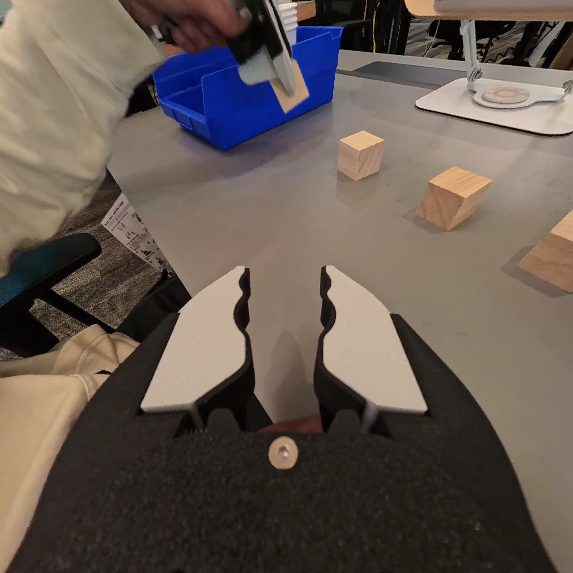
Could you estimate how far the surface at (62, 190) is from the camera?
Answer: Roughly 28.9cm
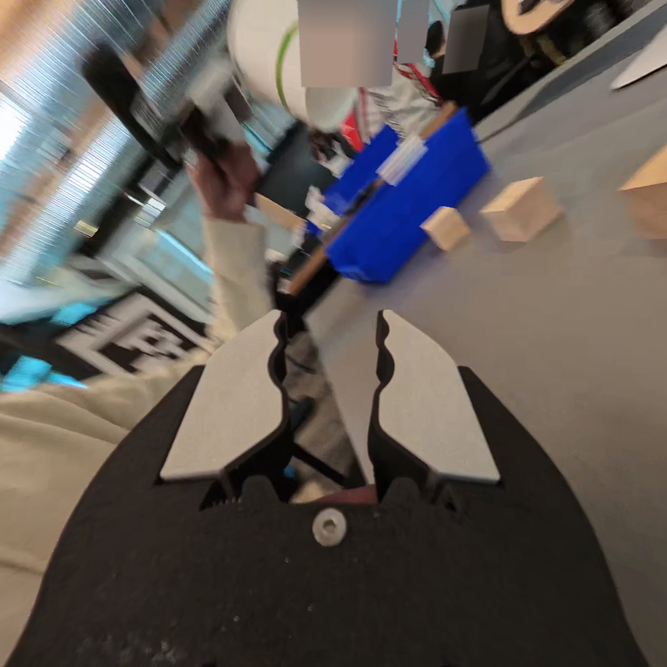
Could you estimate how far the surface at (20, 173) is from the camera?
Answer: Roughly 227.2cm
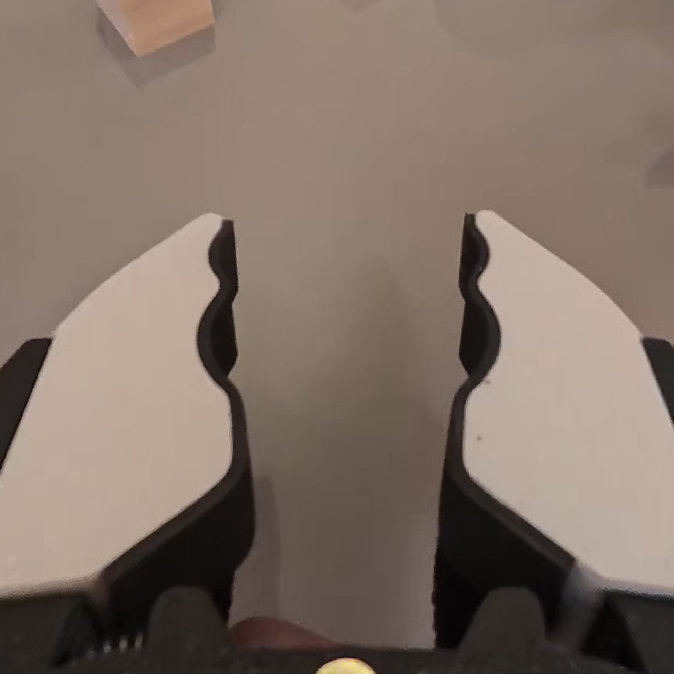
Could you estimate how far the surface at (344, 595) is from the camera?
Answer: Roughly 20.1cm
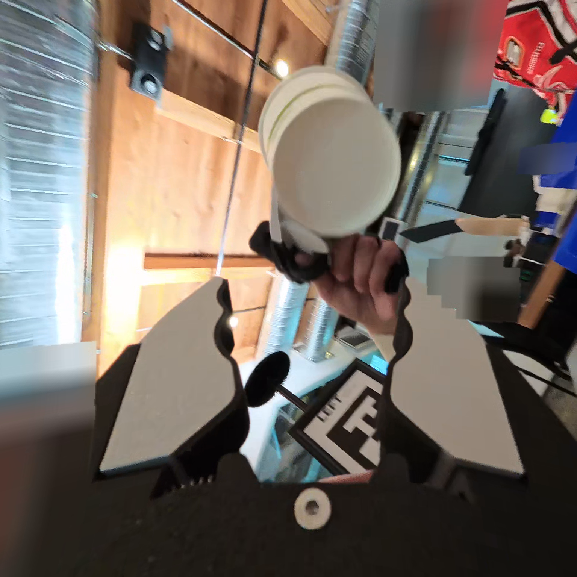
Could you estimate how far the surface at (129, 132) is from the camera?
Answer: Roughly 189.2cm
